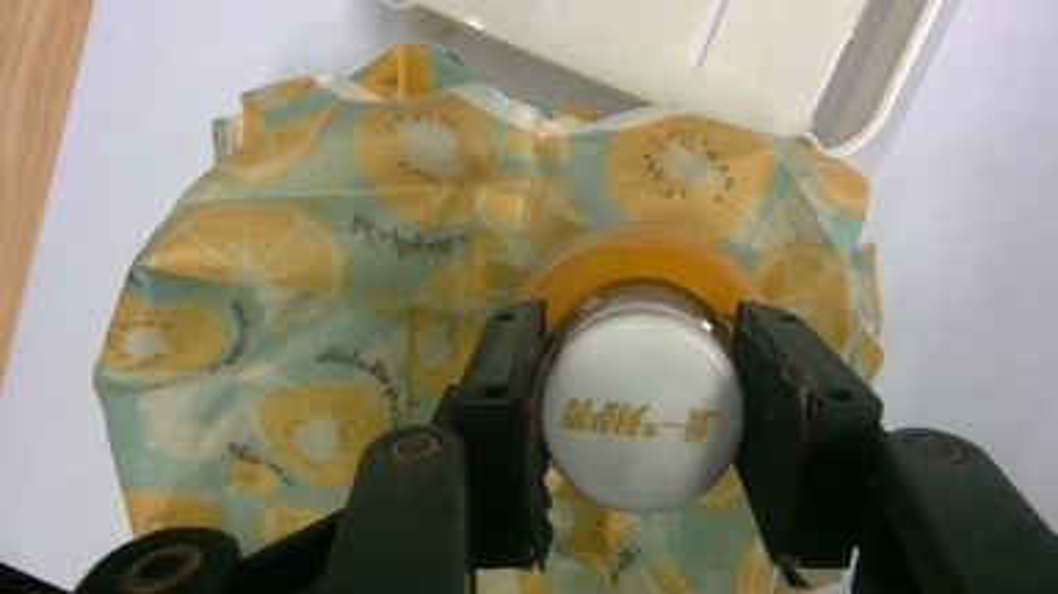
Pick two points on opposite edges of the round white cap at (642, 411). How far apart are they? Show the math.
Actual span ≈ 3.2 cm
Edge pixels: (642, 302), (642, 509)
Span in pixels = 509 − 302 = 207 px
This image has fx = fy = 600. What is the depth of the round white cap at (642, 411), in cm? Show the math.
Distance from the camera = focal length × actual span / span in pixels = 600 × 3.2 / 207 = 9.3 cm
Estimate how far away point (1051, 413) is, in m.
0.264
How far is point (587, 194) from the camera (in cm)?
16.4
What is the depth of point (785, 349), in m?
0.087
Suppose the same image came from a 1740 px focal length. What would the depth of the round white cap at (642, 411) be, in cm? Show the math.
Distance from the camera = focal length × actual span / span in pixels = 1740 × 3.2 / 207 = 26.9 cm
